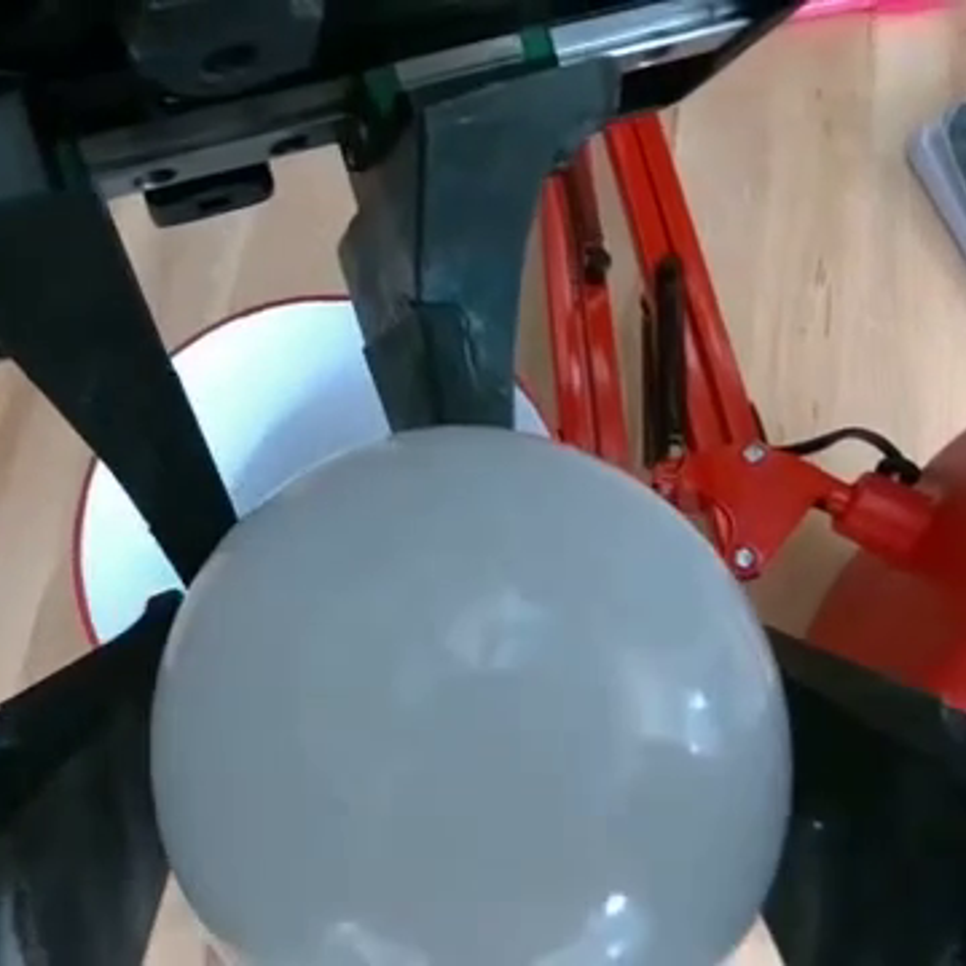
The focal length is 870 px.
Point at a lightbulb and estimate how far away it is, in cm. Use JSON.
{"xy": [470, 736], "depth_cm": 6.7}
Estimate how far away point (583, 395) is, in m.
0.315
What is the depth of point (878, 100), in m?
0.394
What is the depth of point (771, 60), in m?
0.396
